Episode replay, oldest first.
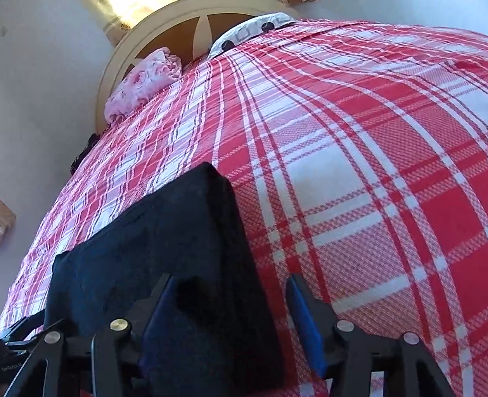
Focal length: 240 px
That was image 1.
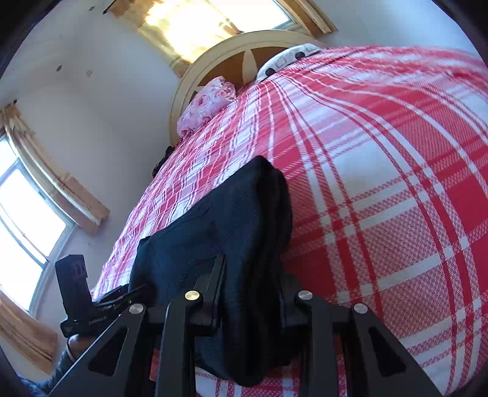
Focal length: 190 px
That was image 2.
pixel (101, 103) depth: 58.9 inches
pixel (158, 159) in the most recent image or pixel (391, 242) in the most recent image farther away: pixel (158, 159) in the most recent image
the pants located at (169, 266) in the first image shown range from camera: 5.0 inches
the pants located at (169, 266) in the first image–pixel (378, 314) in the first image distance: 4.6 inches
